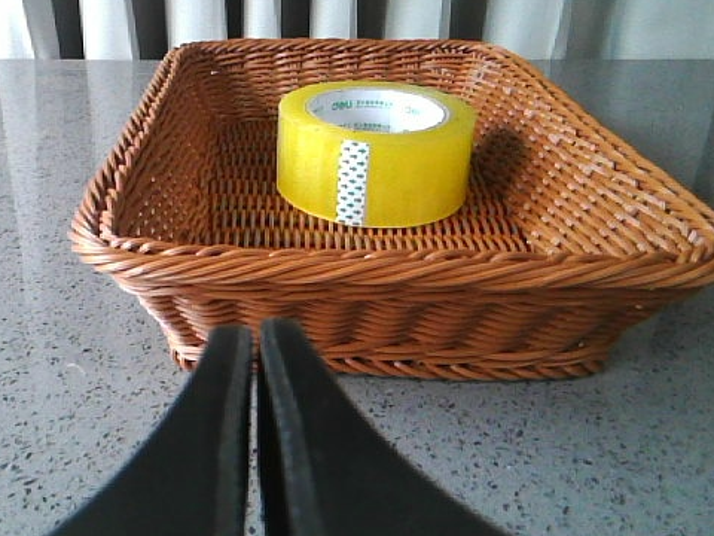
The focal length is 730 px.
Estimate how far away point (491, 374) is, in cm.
29.5
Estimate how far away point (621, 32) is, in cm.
77.8
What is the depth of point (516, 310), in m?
0.268
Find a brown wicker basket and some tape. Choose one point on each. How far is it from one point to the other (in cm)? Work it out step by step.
Brown wicker basket: pixel (574, 238), depth ≈ 34.6 cm
Tape: pixel (374, 154), depth ≈ 37.2 cm
Offset across the image ≈ 10.0 cm
Depth offset = 37.2 − 34.6 = 2.6 cm
Distance = √(offset across the image² + depth offset²) = √(10.0² + 2.6²) = 10.3 cm
